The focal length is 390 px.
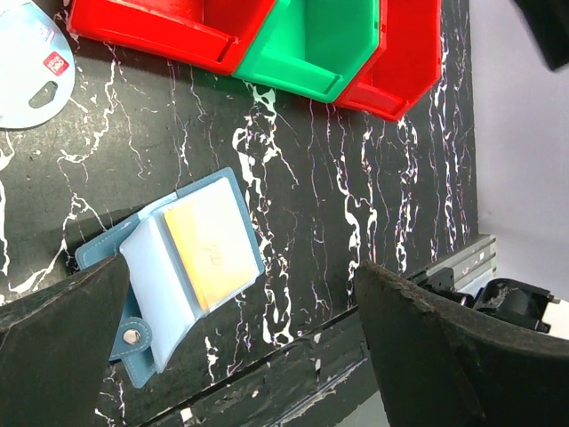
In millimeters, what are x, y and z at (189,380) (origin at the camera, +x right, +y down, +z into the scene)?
(-78, 137, 308)

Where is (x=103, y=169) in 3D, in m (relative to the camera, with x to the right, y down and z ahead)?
(-0.125, -0.030, 0.254)

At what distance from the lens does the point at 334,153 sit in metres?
0.433

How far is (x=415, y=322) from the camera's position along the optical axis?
101 mm

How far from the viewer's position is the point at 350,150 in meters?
0.454

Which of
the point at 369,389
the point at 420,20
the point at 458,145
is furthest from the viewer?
the point at 458,145

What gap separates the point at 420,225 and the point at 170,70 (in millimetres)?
424

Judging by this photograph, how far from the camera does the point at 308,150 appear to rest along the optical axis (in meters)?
0.402

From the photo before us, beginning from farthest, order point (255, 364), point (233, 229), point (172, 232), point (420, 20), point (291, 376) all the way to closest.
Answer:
point (420, 20) → point (291, 376) → point (255, 364) → point (233, 229) → point (172, 232)

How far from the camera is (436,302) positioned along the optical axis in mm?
100

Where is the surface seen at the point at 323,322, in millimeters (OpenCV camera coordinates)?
(42, 120, 428)

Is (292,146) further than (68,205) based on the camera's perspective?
Yes

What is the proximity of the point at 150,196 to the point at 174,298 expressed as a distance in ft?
0.257

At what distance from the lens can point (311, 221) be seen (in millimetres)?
410

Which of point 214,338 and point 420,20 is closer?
point 214,338

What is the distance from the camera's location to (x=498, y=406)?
6.9 cm

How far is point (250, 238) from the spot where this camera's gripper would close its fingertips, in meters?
0.193

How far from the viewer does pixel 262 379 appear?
1.209 feet

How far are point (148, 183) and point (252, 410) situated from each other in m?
0.235

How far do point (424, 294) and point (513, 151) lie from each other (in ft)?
2.367

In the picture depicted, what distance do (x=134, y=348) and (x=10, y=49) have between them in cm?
19.0

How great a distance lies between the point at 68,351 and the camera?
0.312 ft

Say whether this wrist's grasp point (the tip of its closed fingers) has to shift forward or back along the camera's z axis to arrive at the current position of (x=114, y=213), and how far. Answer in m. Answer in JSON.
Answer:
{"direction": "forward", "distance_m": 0.111}

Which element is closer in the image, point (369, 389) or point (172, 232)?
point (172, 232)

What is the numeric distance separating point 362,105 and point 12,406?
399 mm

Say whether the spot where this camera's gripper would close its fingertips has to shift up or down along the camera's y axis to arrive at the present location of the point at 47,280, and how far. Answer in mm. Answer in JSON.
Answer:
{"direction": "down", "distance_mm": 24}

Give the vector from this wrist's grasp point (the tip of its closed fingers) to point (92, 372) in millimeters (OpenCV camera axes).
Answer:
(-40, 29, -38)
